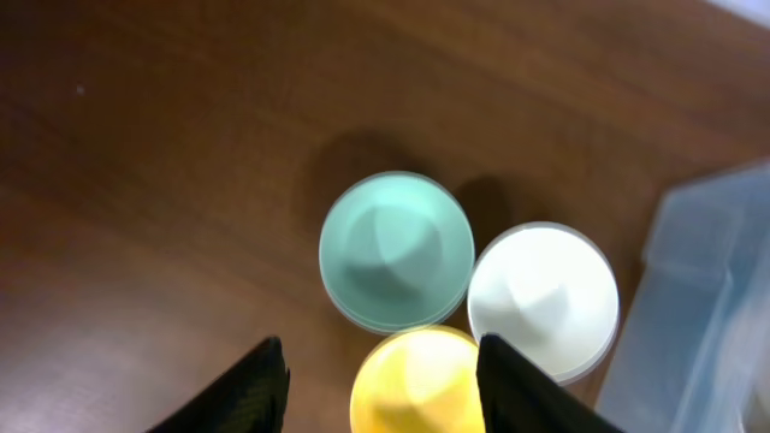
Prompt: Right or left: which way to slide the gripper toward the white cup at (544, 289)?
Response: right

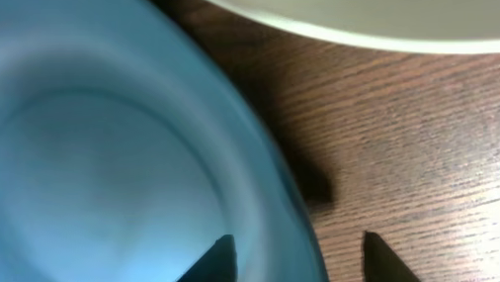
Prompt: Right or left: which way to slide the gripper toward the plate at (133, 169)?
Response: left

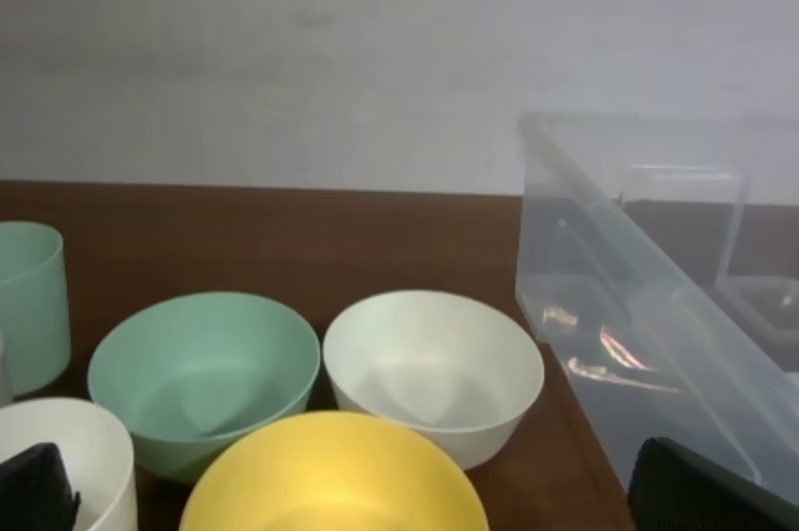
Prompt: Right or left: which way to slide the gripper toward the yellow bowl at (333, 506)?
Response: left

